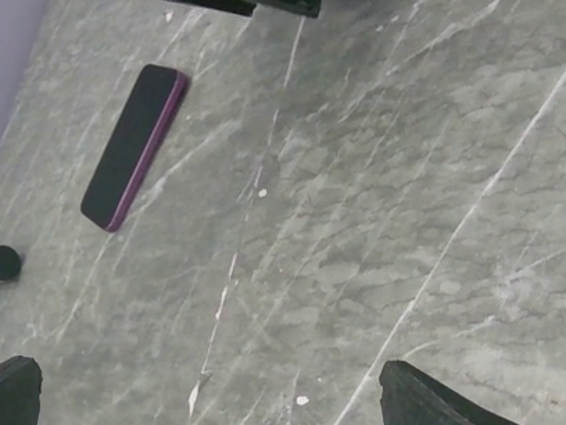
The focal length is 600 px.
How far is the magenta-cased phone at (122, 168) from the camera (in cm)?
50.9
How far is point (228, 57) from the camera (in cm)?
46.6
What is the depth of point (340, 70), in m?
0.38
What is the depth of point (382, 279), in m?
0.31
